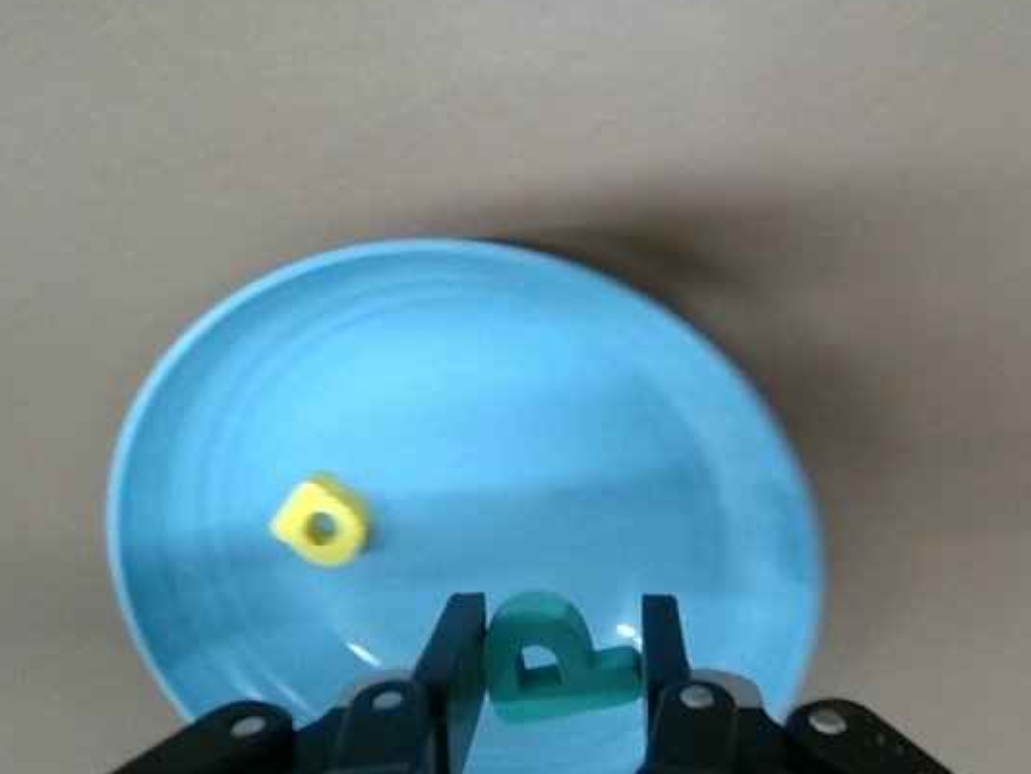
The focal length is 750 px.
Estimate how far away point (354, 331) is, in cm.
20.8
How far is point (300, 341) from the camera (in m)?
0.207
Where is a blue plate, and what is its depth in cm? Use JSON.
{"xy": [534, 430], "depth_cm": 21.5}
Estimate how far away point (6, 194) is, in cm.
20.7
